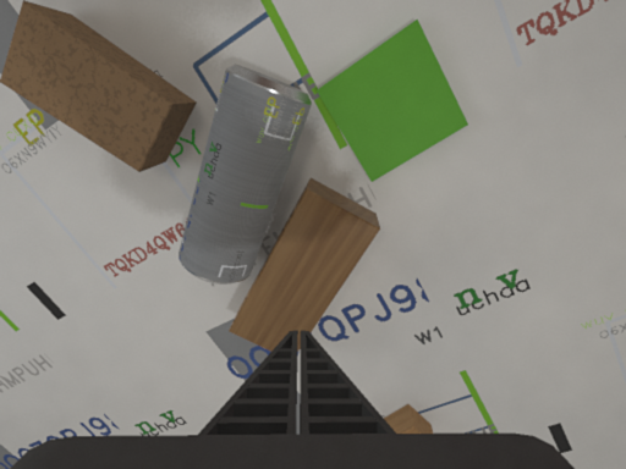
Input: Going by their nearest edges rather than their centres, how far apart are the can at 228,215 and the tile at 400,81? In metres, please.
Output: 0.009
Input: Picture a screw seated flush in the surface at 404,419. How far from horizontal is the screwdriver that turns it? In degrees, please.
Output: 0
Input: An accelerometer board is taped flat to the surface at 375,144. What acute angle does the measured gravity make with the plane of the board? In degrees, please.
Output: 90
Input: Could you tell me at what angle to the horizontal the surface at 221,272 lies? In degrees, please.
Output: 23
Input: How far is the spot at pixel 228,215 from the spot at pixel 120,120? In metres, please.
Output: 0.086
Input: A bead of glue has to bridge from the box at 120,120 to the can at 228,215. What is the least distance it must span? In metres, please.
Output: 0.022
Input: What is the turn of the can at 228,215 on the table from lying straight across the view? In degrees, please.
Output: 69
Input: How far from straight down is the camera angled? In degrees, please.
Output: 22
